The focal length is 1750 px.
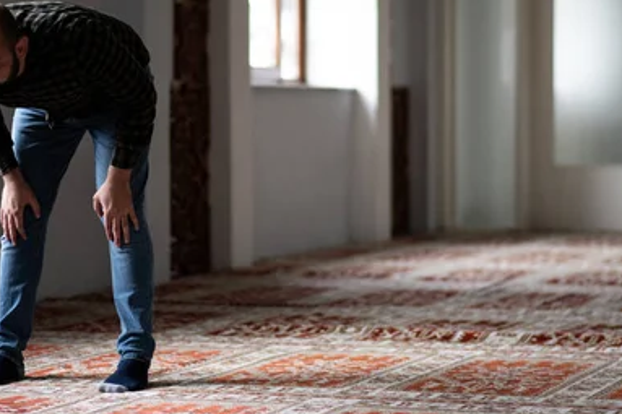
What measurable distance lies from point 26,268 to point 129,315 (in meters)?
0.32

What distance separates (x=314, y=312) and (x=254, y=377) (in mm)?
1743

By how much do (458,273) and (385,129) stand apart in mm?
2446

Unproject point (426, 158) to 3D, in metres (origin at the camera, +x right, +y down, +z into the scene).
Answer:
(0.76, -0.32, 11.52)

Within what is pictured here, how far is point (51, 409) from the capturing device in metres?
4.45

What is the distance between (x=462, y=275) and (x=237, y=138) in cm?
132

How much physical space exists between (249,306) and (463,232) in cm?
462

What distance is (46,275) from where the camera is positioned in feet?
23.9

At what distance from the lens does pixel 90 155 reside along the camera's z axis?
24.7 feet

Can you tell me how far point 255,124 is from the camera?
9.35 metres

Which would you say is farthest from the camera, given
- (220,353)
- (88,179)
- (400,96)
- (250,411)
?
(400,96)

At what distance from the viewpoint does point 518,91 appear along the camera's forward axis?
11540mm

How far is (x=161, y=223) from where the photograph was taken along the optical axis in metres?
8.02

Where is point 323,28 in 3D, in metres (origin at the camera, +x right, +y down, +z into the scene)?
(0.08, -1.08, 10.59)

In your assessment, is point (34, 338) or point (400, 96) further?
point (400, 96)

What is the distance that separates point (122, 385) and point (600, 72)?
23.9 ft

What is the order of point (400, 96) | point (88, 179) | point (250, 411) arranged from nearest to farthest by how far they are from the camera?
point (250, 411) < point (88, 179) < point (400, 96)

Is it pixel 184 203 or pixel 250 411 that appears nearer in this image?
pixel 250 411

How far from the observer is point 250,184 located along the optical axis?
889 centimetres

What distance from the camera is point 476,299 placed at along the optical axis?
7.24 metres

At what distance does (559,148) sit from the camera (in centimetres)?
1160

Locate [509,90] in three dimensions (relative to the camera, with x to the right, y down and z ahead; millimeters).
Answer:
(1310, -773, 11593)

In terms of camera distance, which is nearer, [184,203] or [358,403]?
[358,403]
